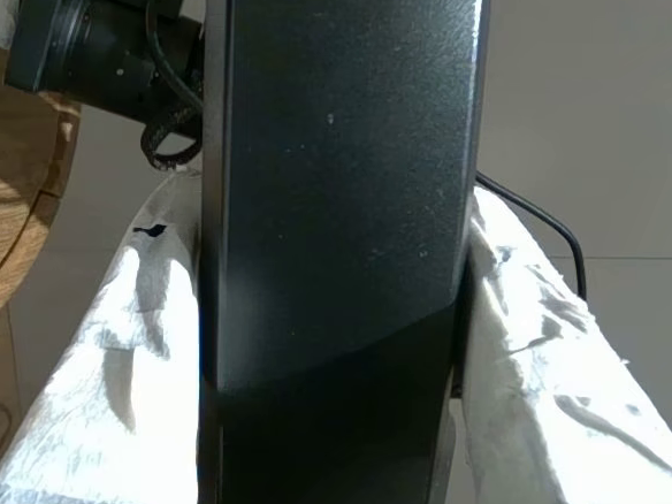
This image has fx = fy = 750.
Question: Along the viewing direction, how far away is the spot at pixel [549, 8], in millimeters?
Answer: I'd say 840 mm.

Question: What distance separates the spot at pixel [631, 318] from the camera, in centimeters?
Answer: Its depth is about 87.0 cm.

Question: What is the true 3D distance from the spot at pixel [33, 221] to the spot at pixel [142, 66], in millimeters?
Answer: It comes to 197 mm.

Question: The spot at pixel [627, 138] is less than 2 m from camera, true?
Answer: Yes

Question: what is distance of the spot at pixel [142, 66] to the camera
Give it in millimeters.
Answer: The depth is 370 mm.

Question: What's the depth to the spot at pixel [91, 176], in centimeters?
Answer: Somewhere near 108.8 cm.

